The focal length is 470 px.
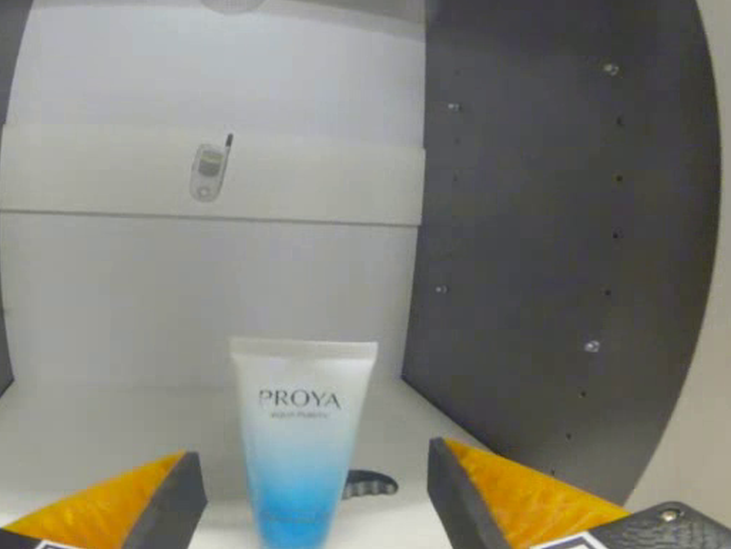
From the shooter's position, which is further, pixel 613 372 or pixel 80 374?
pixel 80 374

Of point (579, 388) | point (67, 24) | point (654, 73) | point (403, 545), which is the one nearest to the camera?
point (654, 73)

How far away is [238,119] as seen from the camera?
0.340 m

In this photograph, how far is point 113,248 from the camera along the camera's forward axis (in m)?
0.320

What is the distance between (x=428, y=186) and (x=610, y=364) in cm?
24.4

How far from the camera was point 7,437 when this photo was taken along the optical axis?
223 mm

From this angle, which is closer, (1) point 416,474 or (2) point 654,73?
(2) point 654,73

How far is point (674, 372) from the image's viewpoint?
6.83 inches

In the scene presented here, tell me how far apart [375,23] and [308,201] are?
208 mm

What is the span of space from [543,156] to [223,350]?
0.301 metres

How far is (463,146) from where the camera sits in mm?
343

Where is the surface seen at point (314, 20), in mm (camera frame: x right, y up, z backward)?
(-40, 258, -348)

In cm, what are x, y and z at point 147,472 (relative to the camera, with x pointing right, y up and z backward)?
(-6.7, -7.5, -12.1)

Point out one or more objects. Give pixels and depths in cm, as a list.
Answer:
- bottom shelf [87, 441]: 25.2 cm
- tube [301, 452]: 15.3 cm

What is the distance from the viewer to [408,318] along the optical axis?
16.92 inches

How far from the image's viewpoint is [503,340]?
0.988ft

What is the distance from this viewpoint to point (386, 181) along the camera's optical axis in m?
0.396

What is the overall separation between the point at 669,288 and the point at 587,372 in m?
0.074
